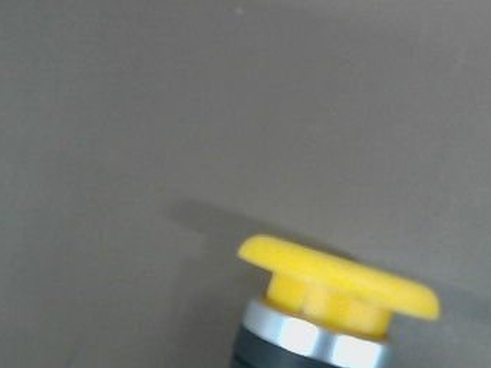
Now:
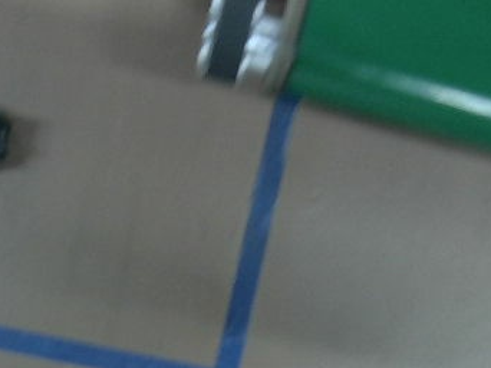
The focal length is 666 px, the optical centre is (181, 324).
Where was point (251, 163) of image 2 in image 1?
out of view
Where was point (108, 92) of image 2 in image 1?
out of view
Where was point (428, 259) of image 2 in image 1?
out of view
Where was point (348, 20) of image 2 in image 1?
out of view
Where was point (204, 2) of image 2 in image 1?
out of view
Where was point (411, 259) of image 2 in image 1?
out of view
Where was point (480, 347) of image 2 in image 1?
out of view
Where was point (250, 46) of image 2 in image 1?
out of view
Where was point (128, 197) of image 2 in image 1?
out of view
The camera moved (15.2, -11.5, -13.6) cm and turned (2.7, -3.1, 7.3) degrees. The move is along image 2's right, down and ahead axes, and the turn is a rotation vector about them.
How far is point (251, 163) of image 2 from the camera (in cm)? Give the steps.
Same point in image 1: out of view, so can't triangulate
Depth by eye ≈ 26.9 cm
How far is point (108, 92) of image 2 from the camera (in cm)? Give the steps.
Same point in image 1: out of view, so can't triangulate
Depth by eye ≈ 26.5 cm
